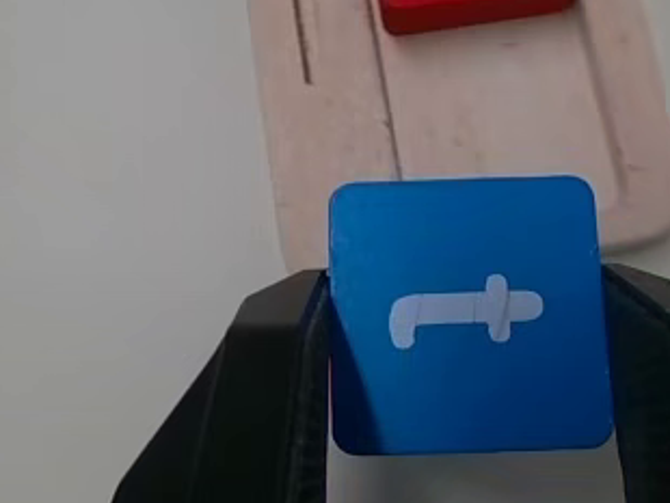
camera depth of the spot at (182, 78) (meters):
0.134
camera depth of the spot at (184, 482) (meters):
0.067
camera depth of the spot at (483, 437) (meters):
0.090
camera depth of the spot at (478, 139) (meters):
0.125
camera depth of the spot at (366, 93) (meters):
0.125
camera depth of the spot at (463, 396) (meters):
0.091
